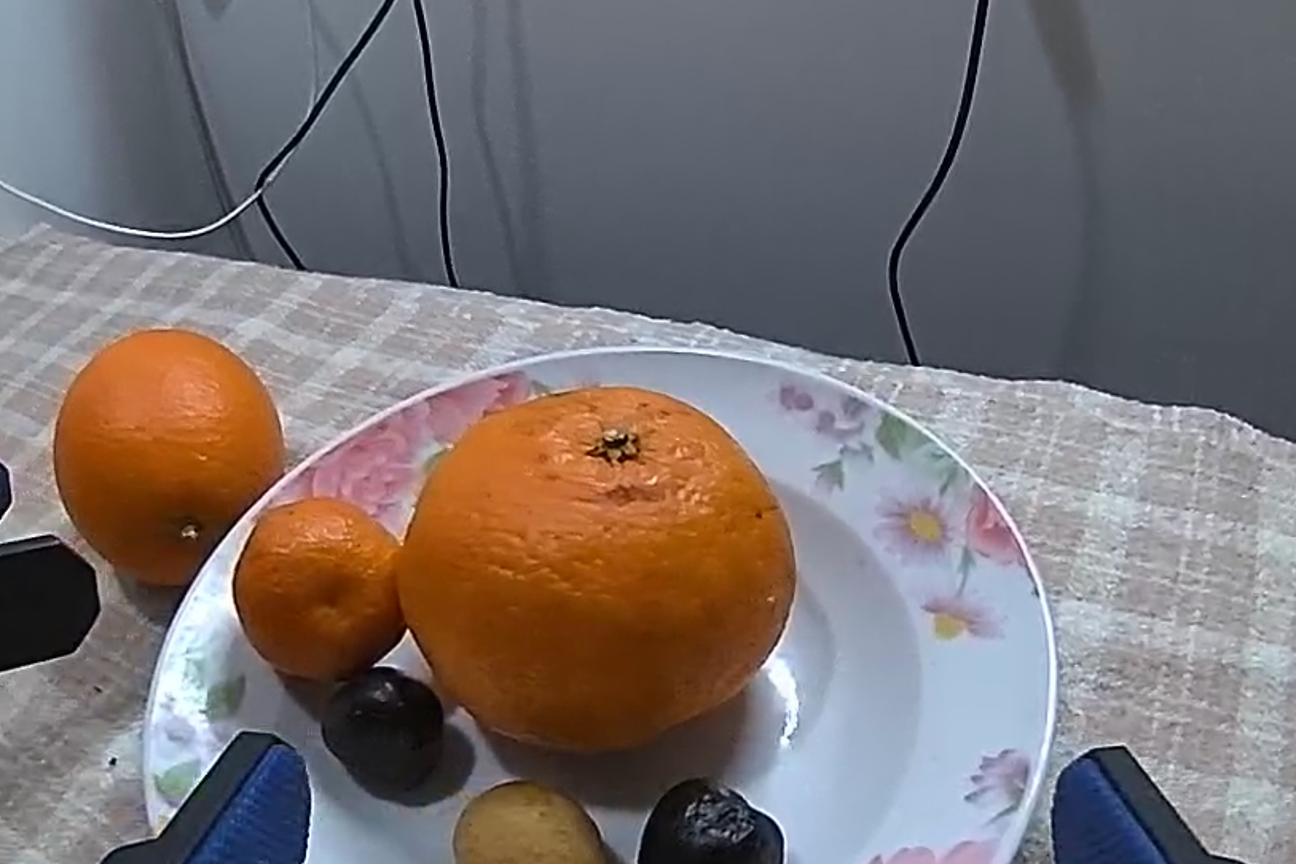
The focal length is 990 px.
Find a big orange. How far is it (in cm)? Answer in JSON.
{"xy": [600, 577], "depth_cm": 16.0}
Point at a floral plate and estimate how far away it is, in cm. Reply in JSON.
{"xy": [891, 729], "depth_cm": 17.8}
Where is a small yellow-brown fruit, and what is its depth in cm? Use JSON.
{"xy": [528, 852], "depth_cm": 15.3}
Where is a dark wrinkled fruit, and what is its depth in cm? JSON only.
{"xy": [706, 844], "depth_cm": 15.5}
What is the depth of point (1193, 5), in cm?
30.2
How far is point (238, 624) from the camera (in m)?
0.20
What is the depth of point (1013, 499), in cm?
24.3
